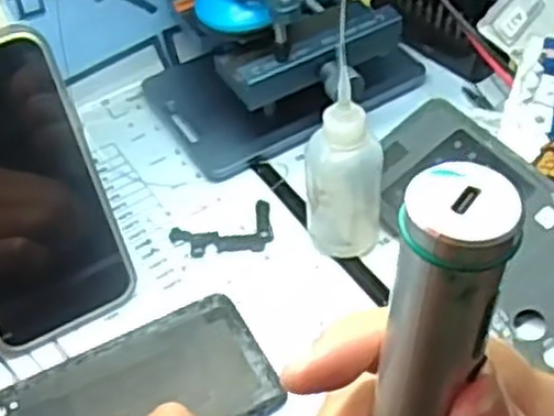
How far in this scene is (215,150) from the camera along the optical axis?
0.491m

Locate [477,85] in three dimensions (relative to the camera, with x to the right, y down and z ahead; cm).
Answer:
(12.6, -7.7, 52.0)

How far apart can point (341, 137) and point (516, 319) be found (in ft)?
0.402

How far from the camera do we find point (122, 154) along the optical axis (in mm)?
498

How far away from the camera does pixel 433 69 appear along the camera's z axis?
532 millimetres

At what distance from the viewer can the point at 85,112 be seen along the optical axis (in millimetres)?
520

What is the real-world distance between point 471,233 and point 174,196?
12.84 inches

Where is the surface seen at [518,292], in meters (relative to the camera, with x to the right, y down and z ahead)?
(0.118, 0.041, 0.405)

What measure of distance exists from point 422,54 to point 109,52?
0.662ft

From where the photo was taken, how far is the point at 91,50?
49.9 cm

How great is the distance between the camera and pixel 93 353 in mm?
411

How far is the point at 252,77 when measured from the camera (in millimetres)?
434

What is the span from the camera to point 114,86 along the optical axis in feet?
1.756

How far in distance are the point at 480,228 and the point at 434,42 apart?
1.315 feet

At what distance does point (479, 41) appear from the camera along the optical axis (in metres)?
0.502

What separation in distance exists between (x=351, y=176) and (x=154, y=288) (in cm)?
11.9

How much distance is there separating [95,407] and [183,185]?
0.467 feet

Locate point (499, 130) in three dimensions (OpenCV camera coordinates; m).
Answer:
(0.121, -0.042, 0.452)
